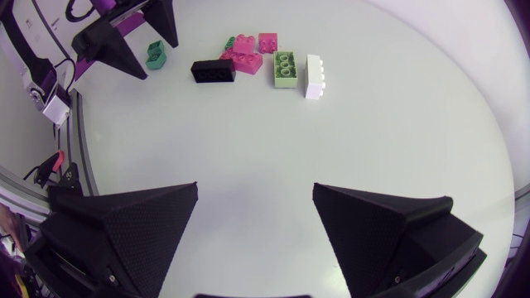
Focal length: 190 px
[request] What's the minimum gripper opening that fits around the green brick at pixel <286, 75> in metres?
[reply] 0.032
